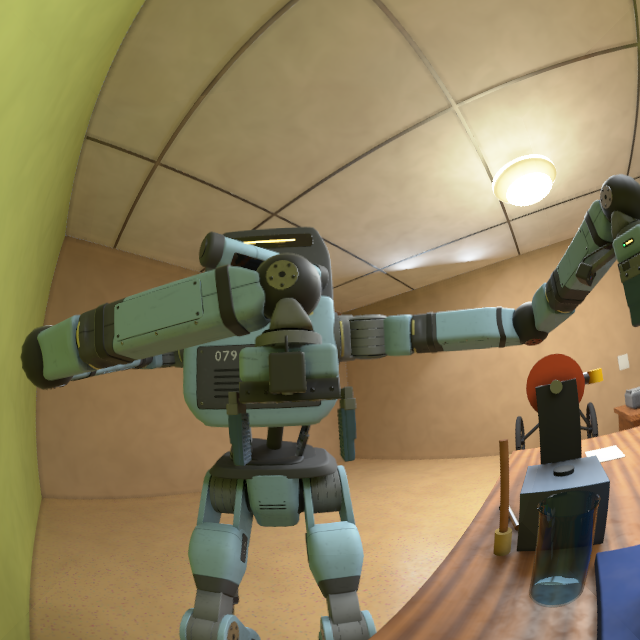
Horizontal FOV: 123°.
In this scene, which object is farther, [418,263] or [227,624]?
[418,263]

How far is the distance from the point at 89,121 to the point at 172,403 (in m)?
3.12

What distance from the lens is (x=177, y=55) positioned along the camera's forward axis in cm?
115.7

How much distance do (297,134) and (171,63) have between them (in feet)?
3.55

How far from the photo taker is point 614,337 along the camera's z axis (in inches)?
107.54

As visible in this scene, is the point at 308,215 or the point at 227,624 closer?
the point at 227,624

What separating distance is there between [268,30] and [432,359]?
482.8 cm

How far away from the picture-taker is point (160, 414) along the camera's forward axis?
3.11 meters

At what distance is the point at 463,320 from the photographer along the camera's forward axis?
64.1 cm

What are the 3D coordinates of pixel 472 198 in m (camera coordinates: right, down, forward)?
(1.626, -1.295, 2.725)

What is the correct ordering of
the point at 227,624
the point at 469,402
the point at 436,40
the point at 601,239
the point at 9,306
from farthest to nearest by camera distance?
the point at 469,402 → the point at 436,40 → the point at 9,306 → the point at 227,624 → the point at 601,239

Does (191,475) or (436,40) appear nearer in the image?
(436,40)

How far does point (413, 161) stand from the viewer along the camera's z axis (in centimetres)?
226.6

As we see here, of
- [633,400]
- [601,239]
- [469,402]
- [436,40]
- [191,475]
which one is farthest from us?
[469,402]

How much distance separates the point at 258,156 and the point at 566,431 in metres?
2.54

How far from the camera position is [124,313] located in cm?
29.0

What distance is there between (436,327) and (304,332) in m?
0.48

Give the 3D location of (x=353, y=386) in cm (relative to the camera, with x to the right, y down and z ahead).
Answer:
(65.9, 130.8, 576.5)

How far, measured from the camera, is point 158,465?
2890 mm

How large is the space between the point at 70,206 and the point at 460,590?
3749 mm

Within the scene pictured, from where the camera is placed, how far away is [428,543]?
62.36 inches

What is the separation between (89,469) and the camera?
2266 mm

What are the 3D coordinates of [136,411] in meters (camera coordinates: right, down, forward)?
(-2.119, 1.057, 2.897)
